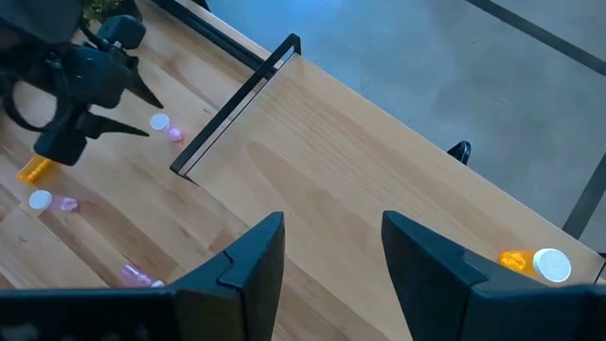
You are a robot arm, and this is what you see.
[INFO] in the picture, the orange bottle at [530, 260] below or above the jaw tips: below
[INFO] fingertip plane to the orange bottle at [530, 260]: 0.129 meters
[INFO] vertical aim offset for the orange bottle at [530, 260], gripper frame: 0.113 meters down
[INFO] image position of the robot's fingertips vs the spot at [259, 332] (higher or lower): higher
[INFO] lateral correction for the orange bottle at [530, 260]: right
